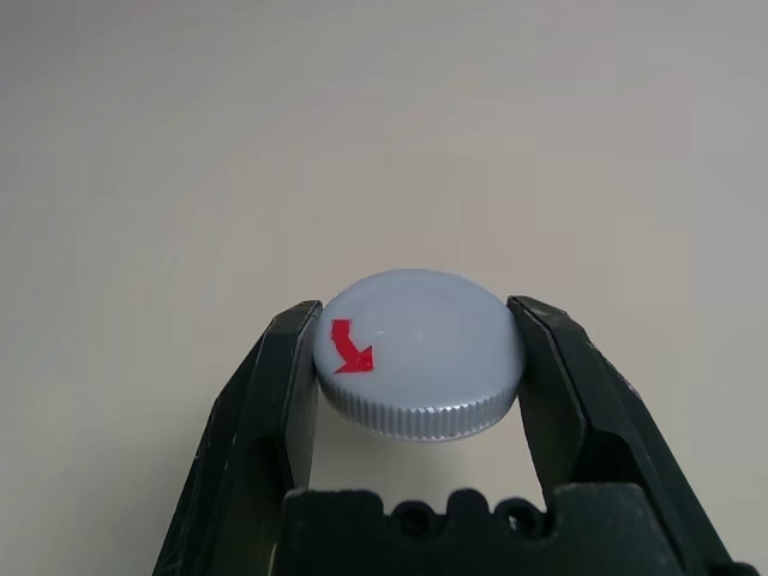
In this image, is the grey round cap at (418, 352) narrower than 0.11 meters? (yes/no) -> Yes.
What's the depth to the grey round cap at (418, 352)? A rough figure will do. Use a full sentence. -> The z-distance from the camera to the grey round cap at (418, 352) is 0.11 meters.
